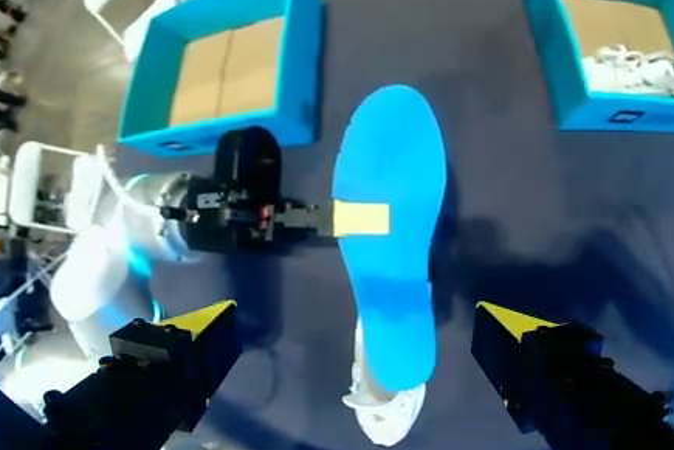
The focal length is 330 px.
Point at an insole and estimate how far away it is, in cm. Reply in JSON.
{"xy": [392, 155], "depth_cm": 25.2}
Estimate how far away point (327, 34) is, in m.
0.57
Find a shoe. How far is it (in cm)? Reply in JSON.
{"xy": [617, 70], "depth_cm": 36.3}
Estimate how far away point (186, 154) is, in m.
0.61
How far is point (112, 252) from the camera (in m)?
0.26
